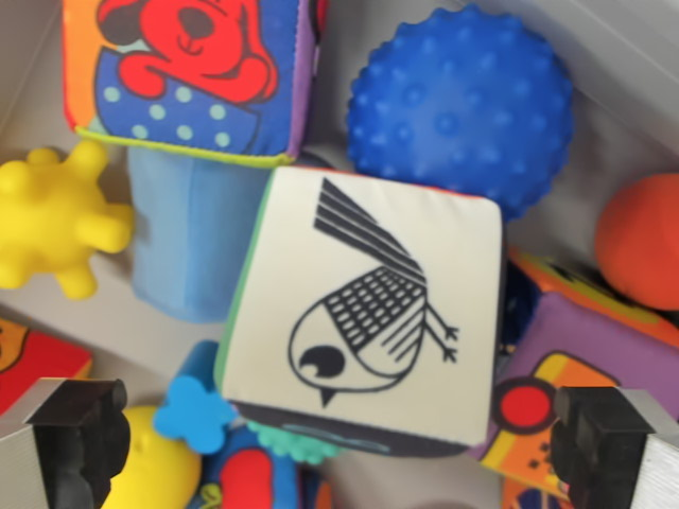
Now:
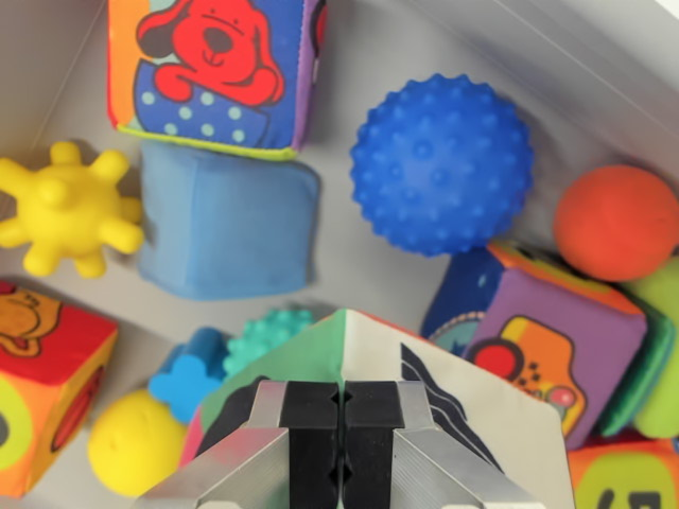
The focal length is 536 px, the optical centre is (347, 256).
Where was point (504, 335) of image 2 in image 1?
[538, 374]
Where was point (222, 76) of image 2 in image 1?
[201, 67]
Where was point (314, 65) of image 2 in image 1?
[314, 53]
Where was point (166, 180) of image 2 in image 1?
[141, 191]
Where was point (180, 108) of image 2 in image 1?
[151, 106]
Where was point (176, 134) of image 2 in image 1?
[147, 137]
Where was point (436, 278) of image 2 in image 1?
hidden
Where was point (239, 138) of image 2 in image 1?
[223, 142]
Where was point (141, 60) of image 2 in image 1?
[103, 48]
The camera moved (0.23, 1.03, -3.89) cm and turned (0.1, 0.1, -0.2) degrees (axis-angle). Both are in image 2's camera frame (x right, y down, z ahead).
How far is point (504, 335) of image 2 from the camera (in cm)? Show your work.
In image 1: (538, 374)
Lens distortion: small
Without the rotation = (538, 374) rotated by (-0.1, -0.1, 0.2) degrees = (537, 376)
Shift in y = 376 - 335 = 41 px
Pixels from centre = 376 - 256 = 120 px
Depth = (focal length × move down - pixels from centre × move ahead) / shift = (536 × 1.03 - 120 × (-3.89)) / 41 = (552.08 - (-466.8)) / 41 = 1018.88 / 41 = 24.9 cm
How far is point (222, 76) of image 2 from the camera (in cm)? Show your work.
In image 1: (201, 67)
Lens distortion: small
Without the rotation = (201, 67) rotated by (-0.1, -0.1, 0.2) degrees = (201, 67)
Shift in x = 201 - 222 = -21 px
Pixels from centre = 201 - 347 = -146 px
Depth = (focal length × move right - pixels from centre × move ahead) / shift = (536 × 0.23 - (-146) × (-3.89)) / (-21) = (123.28 - 567.94) / (-21) = -444.66 / (-21) = 21.2 cm
